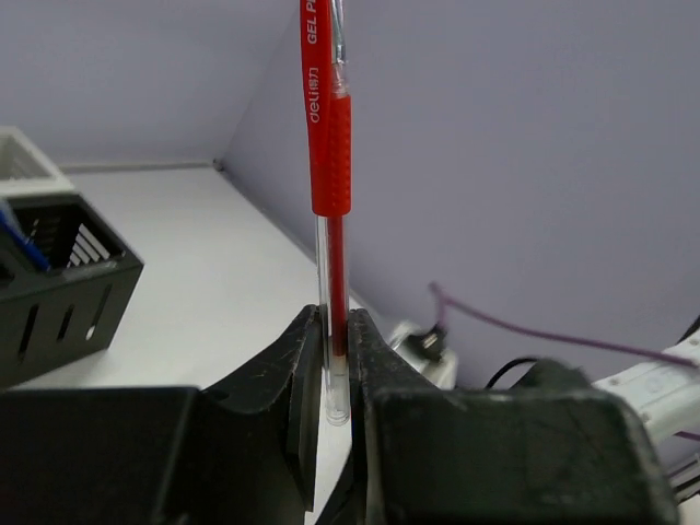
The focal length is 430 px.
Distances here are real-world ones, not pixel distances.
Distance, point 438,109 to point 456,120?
3.8 centimetres.

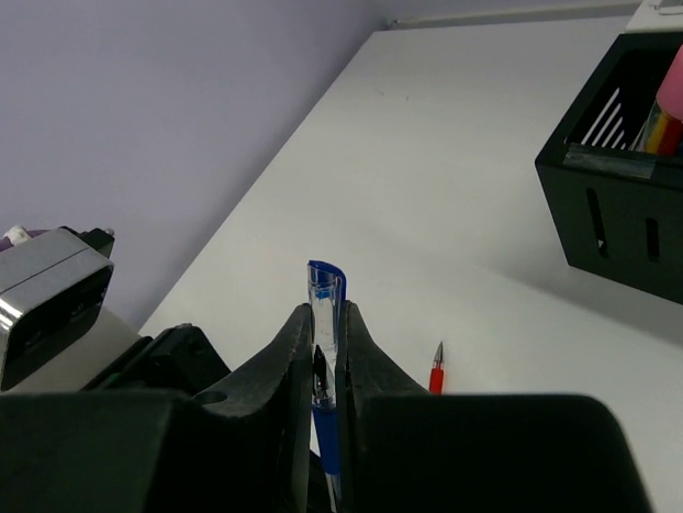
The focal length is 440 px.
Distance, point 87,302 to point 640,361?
32.2 centimetres.

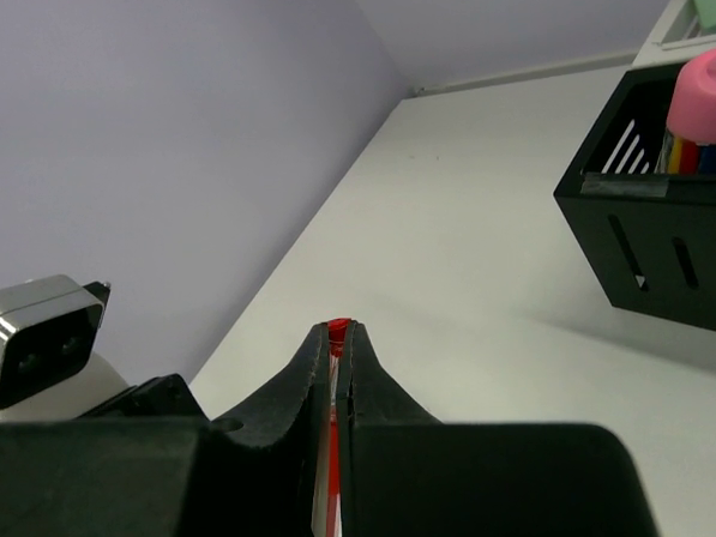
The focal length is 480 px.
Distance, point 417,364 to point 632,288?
18.9 centimetres.

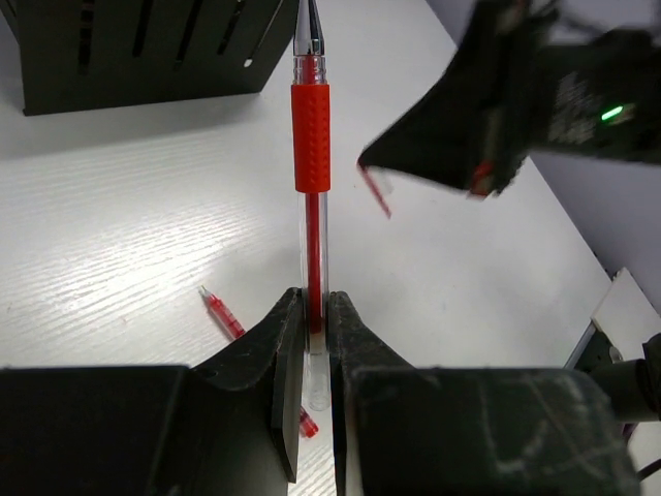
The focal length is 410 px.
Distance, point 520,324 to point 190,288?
35.4 centimetres.

